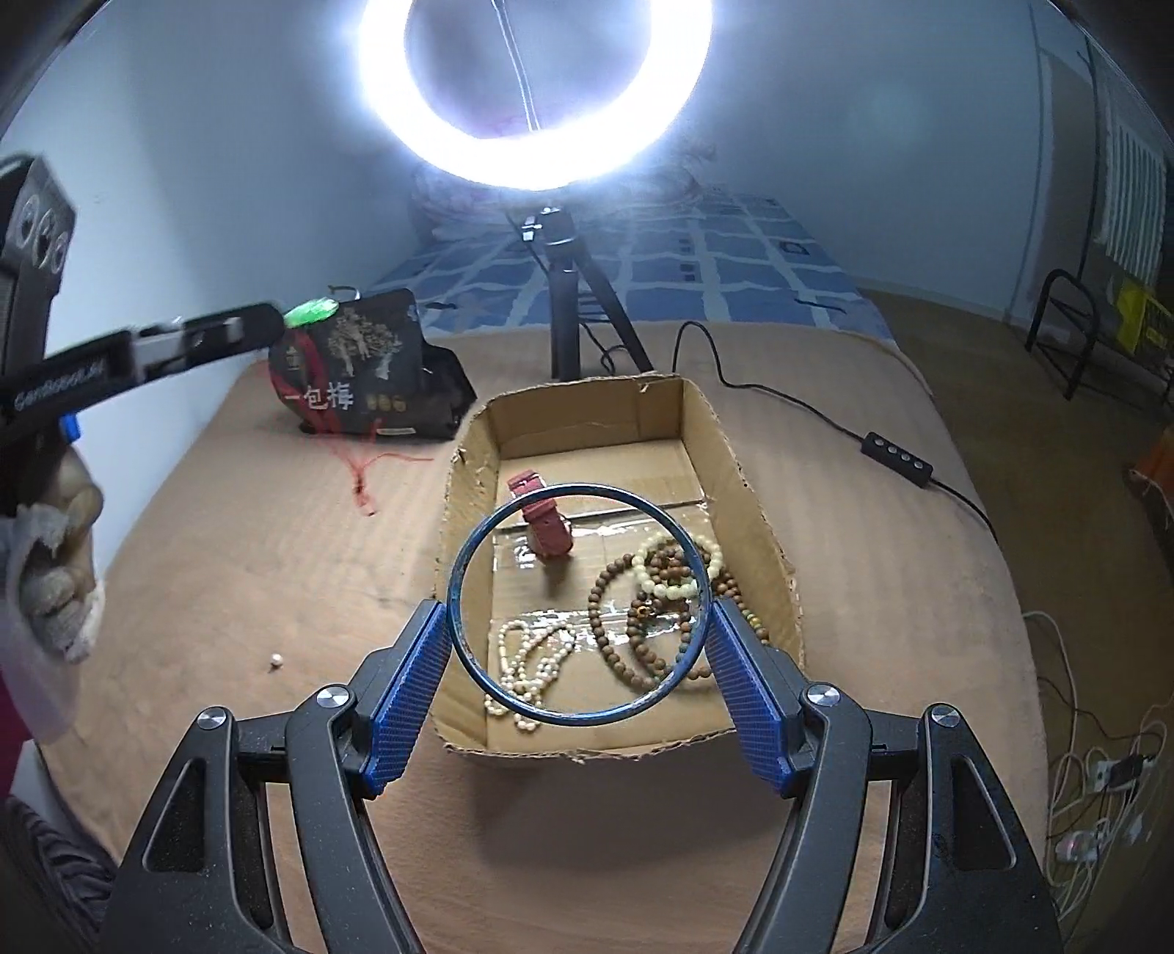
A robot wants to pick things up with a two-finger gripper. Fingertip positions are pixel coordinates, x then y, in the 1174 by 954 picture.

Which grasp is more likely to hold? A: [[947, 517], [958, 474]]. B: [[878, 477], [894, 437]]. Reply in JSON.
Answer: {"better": "B", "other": "off_balance"}

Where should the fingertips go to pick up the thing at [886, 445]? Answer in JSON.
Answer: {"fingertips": [[894, 486], [908, 446]]}

